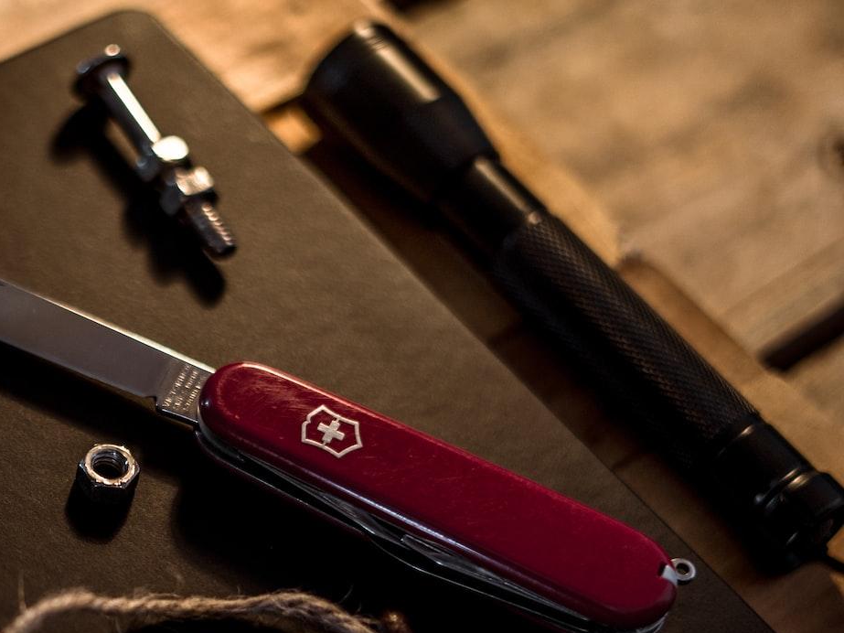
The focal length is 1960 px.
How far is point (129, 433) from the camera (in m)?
0.358
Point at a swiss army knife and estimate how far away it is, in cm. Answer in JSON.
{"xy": [345, 460], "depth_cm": 34.1}
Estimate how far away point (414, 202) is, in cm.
41.8
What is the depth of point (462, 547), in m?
0.335
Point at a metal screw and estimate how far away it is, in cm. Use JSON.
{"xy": [156, 153], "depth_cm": 38.5}
